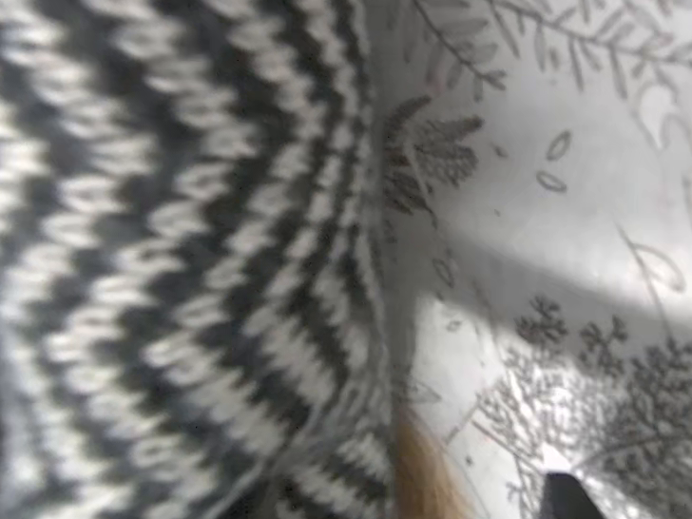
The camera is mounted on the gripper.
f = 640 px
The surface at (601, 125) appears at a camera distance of 8 centimeters.
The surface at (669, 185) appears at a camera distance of 8 centimeters.
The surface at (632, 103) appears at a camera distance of 8 centimeters.
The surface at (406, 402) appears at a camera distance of 14 centimeters.
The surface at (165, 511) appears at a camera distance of 9 centimeters.
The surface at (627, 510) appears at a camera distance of 10 centimeters.
